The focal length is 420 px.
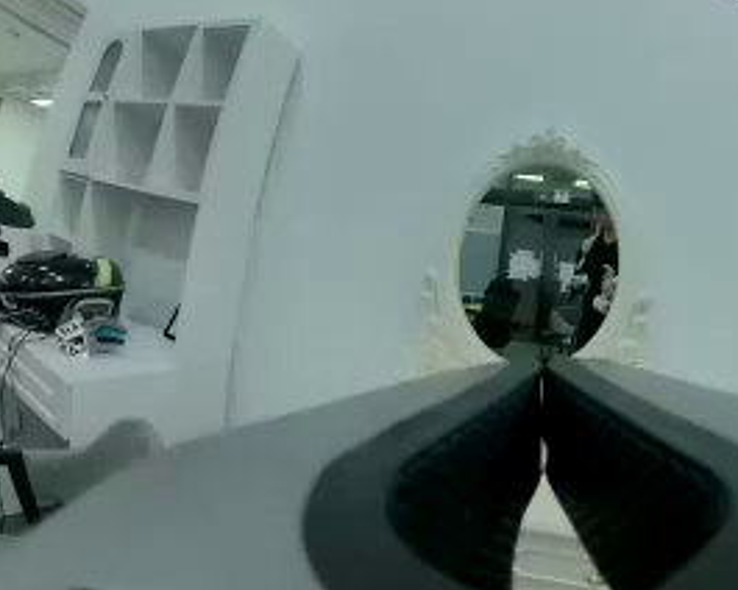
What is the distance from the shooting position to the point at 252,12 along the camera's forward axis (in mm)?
1649

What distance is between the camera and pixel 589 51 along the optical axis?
98.9 cm

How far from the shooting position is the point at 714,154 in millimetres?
838

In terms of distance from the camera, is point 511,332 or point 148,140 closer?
point 511,332

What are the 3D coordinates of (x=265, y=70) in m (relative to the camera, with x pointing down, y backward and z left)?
(-0.740, -1.390, 0.403)

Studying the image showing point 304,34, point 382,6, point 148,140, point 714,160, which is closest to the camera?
point 714,160

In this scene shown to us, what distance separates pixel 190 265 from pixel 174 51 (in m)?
1.03

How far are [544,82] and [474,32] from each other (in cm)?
31.6

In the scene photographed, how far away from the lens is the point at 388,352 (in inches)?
51.81

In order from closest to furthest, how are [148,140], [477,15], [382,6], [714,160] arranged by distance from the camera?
[714,160] < [477,15] < [382,6] < [148,140]

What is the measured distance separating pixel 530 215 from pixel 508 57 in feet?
1.72

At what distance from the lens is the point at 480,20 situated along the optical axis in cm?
115.5

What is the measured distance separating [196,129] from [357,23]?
0.72 m

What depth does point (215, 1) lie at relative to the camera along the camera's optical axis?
70.01 inches

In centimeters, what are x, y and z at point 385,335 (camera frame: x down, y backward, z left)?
(11.9, -131.9, -4.7)

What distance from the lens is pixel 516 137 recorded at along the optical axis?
1087mm

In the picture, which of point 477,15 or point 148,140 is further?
point 148,140

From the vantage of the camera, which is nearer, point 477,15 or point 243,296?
point 477,15

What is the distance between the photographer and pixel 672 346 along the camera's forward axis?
3.063ft

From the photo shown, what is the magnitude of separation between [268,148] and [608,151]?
1.17 meters

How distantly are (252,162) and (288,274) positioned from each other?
0.40 metres

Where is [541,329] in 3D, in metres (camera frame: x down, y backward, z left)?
(0.114, -1.122, -0.457)

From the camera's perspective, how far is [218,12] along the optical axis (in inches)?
69.05
